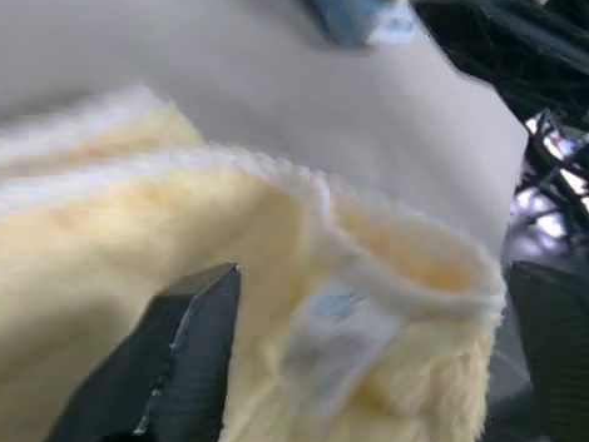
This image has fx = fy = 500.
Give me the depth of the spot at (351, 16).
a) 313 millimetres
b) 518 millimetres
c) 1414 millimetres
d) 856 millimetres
a)
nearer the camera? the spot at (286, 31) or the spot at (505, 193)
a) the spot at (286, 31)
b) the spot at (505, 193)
a)
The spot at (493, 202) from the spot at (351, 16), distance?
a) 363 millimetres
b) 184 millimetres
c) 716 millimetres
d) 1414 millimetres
b)
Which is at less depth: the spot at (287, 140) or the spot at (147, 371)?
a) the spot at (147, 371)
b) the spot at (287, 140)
a)
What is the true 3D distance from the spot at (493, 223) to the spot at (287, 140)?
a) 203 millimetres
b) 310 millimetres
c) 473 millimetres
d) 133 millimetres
a)
